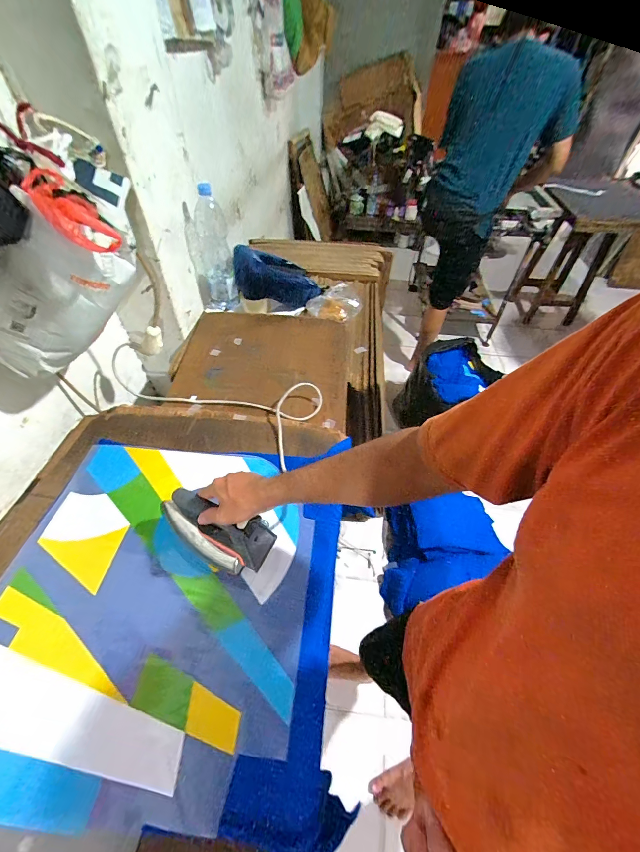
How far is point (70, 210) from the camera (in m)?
0.425
